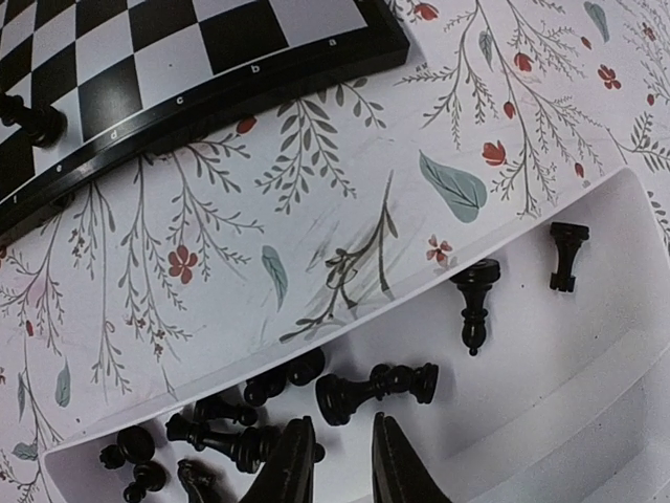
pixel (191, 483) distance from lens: 12.0 centimetres
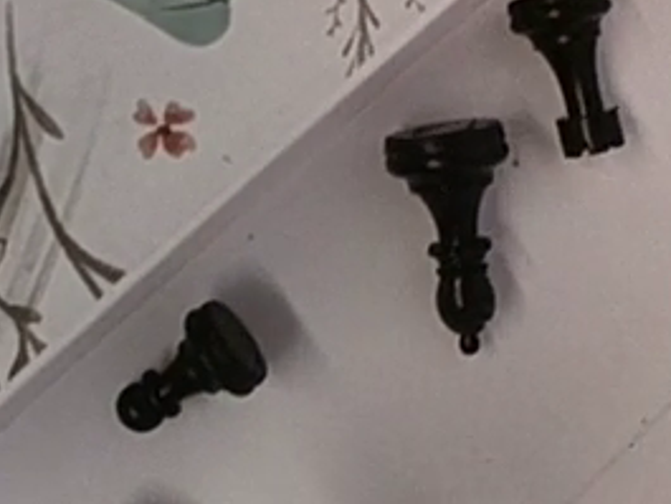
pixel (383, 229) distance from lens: 14.4 centimetres
